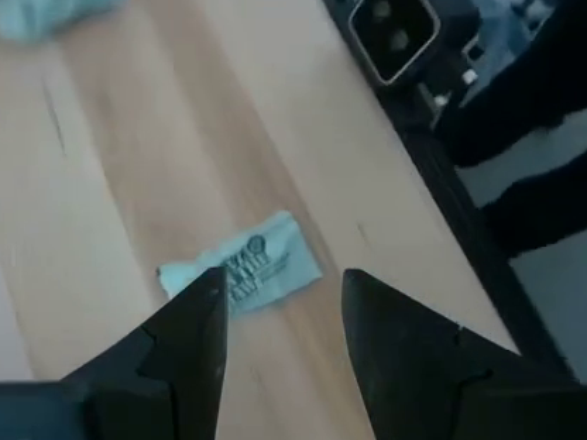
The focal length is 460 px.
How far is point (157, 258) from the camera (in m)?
0.18
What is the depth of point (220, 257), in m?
0.18
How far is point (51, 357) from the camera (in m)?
0.16
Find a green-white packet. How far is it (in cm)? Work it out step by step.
Location: (267, 260)
Endpoints: (224, 242), (255, 308)
Size in pixels = sqrt((255 - 224)^2 + (308 - 242)^2) = 73 px
True size: about 2.9 cm
Distance from the camera = focal length * true size / size in pixels = 460 * 2.9 / 73 = 18.3 cm
